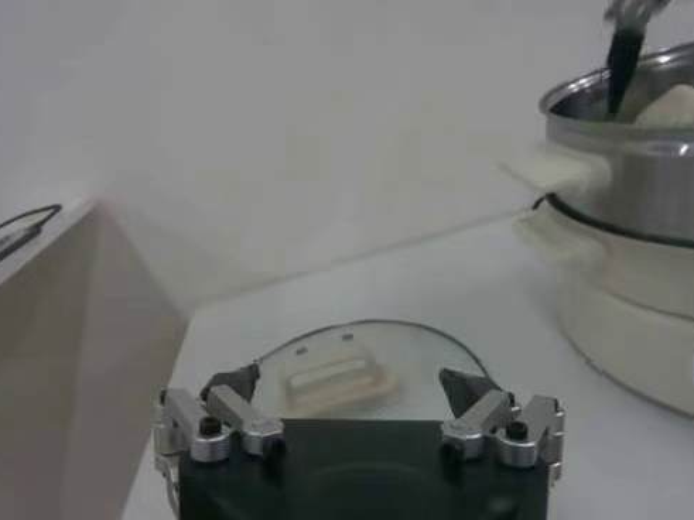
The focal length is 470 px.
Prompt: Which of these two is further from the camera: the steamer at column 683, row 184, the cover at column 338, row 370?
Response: the cover

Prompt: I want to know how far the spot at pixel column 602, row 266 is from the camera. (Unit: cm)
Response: about 34.6cm

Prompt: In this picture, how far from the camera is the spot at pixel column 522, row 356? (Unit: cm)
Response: about 44.8cm

